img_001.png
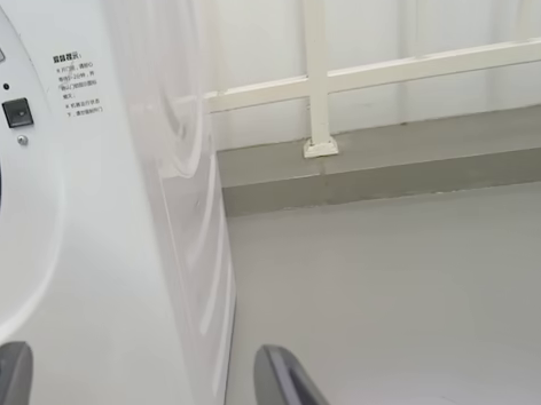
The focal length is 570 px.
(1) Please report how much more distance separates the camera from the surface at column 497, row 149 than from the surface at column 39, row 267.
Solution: Roughly 73.0 cm.
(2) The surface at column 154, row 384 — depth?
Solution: It's about 53.6 cm away.
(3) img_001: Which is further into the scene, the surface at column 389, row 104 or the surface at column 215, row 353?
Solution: The more distant is the surface at column 389, row 104.
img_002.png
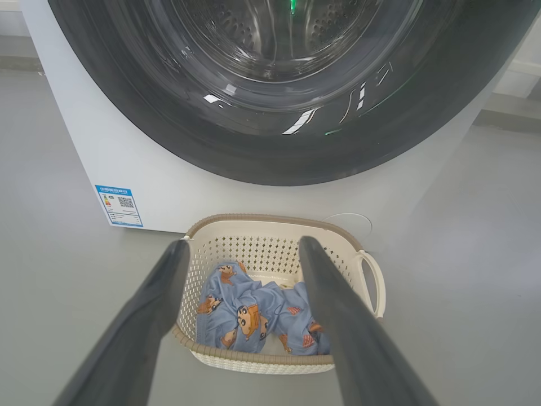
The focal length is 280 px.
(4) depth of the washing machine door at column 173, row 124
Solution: Depth: 35.3 cm.
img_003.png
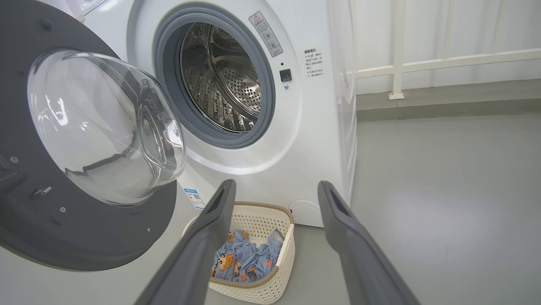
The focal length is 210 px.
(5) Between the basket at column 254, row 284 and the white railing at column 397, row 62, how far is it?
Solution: I'd say 113.7 cm.
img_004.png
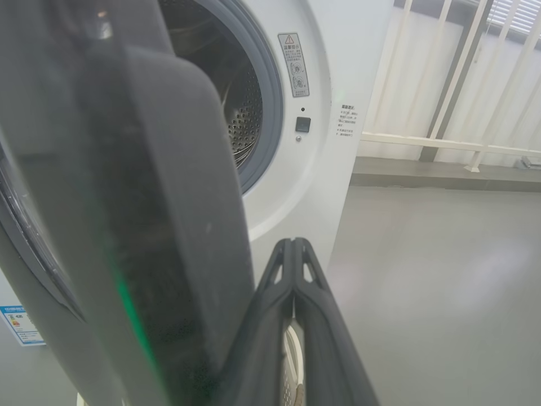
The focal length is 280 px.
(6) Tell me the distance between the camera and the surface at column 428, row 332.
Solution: 64.3 cm from the camera.
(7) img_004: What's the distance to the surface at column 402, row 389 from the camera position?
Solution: Looks like 53.4 cm.
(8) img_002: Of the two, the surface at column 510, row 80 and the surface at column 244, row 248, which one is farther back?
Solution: the surface at column 510, row 80
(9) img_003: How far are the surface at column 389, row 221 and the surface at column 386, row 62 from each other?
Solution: 85.6 cm or so.
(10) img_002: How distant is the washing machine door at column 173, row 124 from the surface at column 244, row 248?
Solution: Straight line: 26.4 cm.
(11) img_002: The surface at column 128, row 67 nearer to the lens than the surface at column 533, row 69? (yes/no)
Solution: Yes
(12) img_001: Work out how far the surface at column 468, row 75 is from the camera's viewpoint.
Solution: The depth is 137.5 cm.
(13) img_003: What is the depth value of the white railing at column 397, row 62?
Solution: 100.9 cm.
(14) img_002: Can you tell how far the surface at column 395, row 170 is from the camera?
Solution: Depth: 45.3 cm.
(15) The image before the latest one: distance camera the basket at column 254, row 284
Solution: 40.4 cm.
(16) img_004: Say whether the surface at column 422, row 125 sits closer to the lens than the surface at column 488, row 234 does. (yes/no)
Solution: No
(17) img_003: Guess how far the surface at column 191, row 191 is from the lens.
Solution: Depth: 76.7 cm.
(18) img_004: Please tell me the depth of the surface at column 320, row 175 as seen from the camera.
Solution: About 45.9 cm from the camera.
